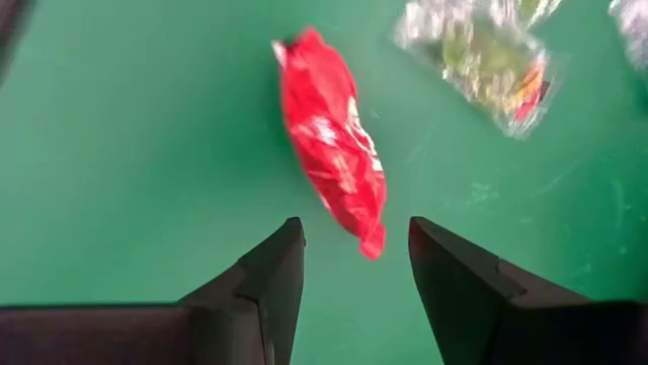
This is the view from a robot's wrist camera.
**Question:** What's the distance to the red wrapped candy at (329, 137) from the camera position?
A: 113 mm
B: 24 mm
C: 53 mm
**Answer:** A

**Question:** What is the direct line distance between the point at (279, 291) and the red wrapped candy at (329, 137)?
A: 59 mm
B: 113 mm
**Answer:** A

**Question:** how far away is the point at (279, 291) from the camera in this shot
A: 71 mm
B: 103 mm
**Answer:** A

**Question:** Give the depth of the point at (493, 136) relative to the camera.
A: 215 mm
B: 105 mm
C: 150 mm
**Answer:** C

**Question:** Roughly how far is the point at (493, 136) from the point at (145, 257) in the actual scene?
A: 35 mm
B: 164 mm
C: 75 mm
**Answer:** B

